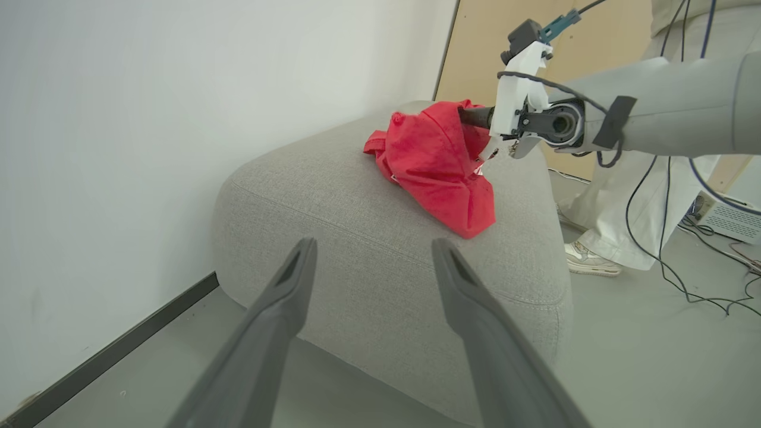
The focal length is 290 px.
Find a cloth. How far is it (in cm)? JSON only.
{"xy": [426, 150], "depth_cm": 35.6}
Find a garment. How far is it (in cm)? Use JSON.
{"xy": [596, 210], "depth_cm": 87.2}
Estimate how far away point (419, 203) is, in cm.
37.5
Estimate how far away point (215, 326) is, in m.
0.565
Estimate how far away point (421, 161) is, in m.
0.359
